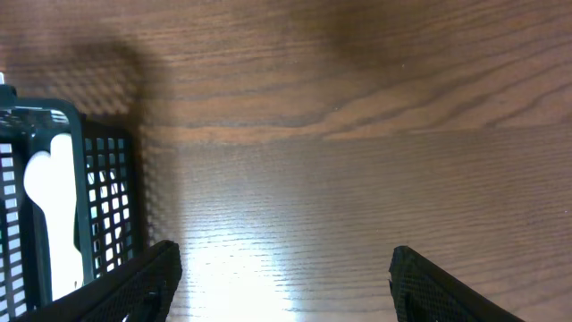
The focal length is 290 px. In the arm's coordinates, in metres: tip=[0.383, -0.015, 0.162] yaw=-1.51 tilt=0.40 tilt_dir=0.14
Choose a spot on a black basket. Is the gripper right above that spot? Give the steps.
Black basket: pixel (21, 237)
Where the gripper would land: (291, 192)
Offset right in the image ≈ -0.246 m
Offset up in the image ≈ -0.041 m
Image right, in the arm's axes = (cos(yaw), sin(yaw)) = (cos(-1.51), sin(-1.51)) = (0.061, -0.998)
Image up, in the arm's axes = (-sin(yaw), cos(yaw)) = (0.998, 0.061)
Move = offset right × image right + offset up × image up = -0.246 × (0.061, -0.998) + (-0.041) × (0.998, 0.061) = (-0.056, 0.243) m
Target = tip + move = (0.383, -0.015) + (-0.056, 0.243) = (0.327, 0.228) m
Length of the move = √((-0.056)² + 0.243²) = 0.249 m
Lined up (within 0.02 m)? 0.249 ≥ 0.02, so no
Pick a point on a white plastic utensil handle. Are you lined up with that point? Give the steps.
White plastic utensil handle: pixel (48, 173)
Where the gripper would land: (291, 192)
Offset right in the image ≈ -0.222 m
Offset up in the image ≈ 0.017 m
Image right, in the arm's axes = (cos(yaw), sin(yaw)) = (cos(-1.51), sin(-1.51)) = (0.061, -0.998)
Image up, in the arm's axes = (-sin(yaw), cos(yaw)) = (0.998, 0.061)
Move = offset right × image right + offset up × image up = -0.222 × (0.061, -0.998) + 0.017 × (0.998, 0.061) = (0.003, 0.223) m
Target = tip + move = (0.383, -0.015) + (0.003, 0.223) = (0.386, 0.208) m
Length of the move = √(0.003² + 0.223²) = 0.223 m
Lined up (within 0.02 m)? 0.223 ≥ 0.02, so no
